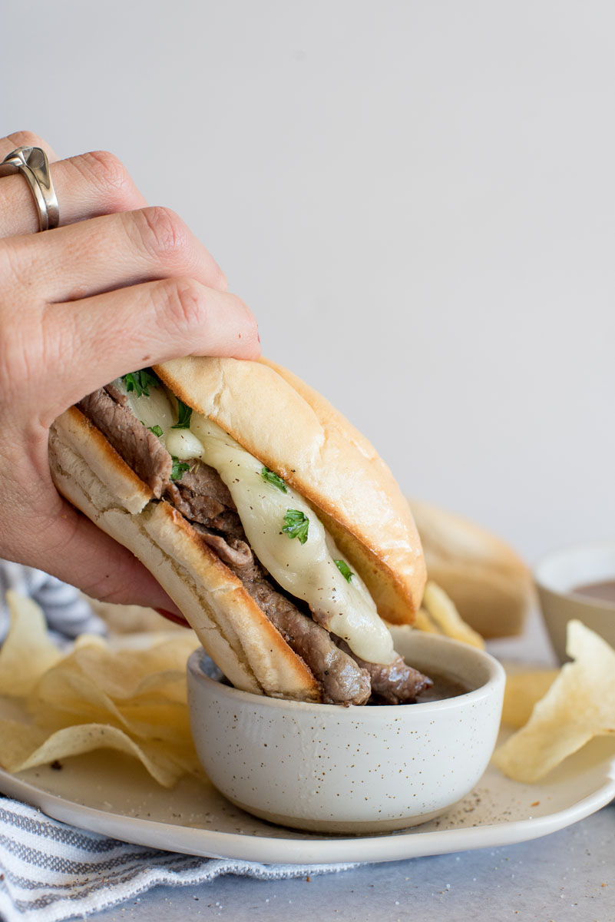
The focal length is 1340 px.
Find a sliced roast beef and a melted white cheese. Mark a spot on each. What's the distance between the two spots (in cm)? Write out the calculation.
Sliced roast beef: pixel (243, 562), depth: about 33.6 cm
Melted white cheese: pixel (268, 529), depth: about 34.0 cm
Difference in the image plane: about 1.0 cm
Depth difference = 34.0 - 33.6 = 0.4 cm
Total distance = sqrt(difference in the image plane^2 + depth difference^2) = sqrt(1.0^2 + 0.4^2) = 1.1 cm
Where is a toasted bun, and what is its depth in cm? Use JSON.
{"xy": [176, 562], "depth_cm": 33.8}
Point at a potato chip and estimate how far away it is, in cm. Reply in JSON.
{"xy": [444, 617], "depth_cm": 46.3}
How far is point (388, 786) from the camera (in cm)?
33.9
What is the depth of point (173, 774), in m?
0.379
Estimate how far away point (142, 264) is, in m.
0.330
